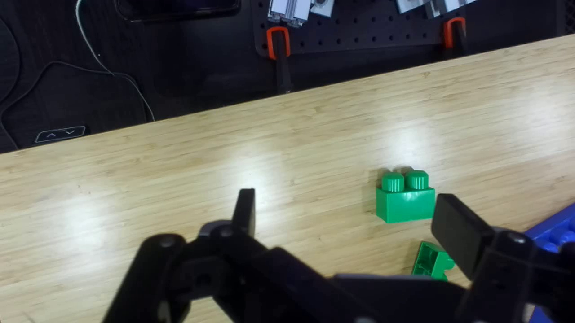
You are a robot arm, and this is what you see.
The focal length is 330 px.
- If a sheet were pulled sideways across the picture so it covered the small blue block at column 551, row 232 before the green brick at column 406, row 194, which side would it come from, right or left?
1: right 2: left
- 1
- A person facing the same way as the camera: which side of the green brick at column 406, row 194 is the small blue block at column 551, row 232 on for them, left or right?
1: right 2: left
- 1
